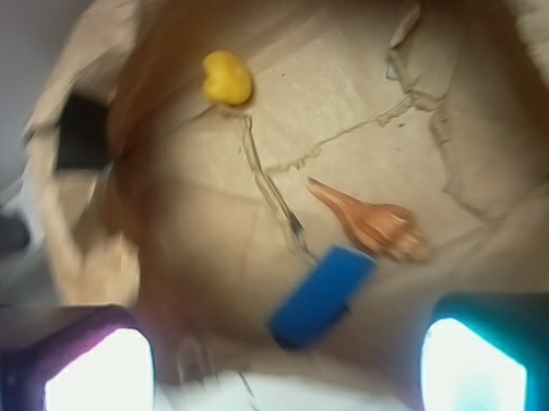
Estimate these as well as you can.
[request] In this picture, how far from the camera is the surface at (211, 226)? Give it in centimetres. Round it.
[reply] 22 cm
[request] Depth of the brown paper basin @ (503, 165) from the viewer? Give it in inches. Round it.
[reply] 8 in
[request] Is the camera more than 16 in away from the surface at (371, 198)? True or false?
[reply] False
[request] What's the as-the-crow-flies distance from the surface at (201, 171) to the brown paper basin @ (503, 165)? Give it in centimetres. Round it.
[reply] 17 cm
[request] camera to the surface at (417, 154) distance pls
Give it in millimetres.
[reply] 207 mm
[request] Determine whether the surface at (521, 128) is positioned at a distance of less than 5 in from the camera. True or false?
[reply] False
